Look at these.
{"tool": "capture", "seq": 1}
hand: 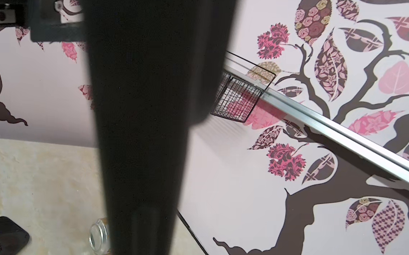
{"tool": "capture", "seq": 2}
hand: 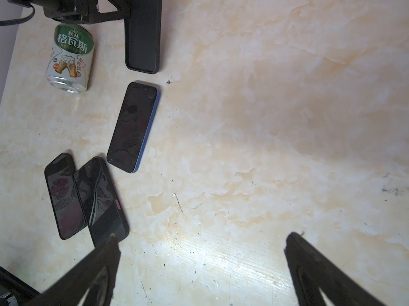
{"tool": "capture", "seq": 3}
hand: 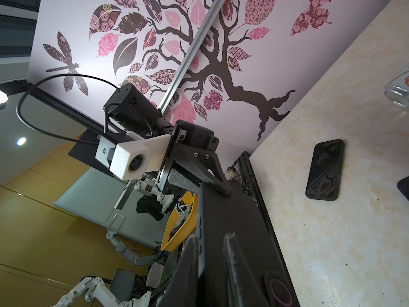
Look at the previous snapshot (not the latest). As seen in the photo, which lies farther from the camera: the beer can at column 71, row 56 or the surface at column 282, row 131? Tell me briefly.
It would be the beer can at column 71, row 56.
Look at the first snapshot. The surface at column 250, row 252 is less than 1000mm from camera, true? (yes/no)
yes
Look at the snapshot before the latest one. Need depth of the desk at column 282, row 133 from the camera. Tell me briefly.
231mm, roughly.
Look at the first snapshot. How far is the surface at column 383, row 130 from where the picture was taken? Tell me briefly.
Around 561mm.
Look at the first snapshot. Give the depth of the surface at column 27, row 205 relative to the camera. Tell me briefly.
Close to 439mm.
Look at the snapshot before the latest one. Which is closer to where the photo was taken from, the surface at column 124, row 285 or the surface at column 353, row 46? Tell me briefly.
The surface at column 353, row 46 is nearer the lens.
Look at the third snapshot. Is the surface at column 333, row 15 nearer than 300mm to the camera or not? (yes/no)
no
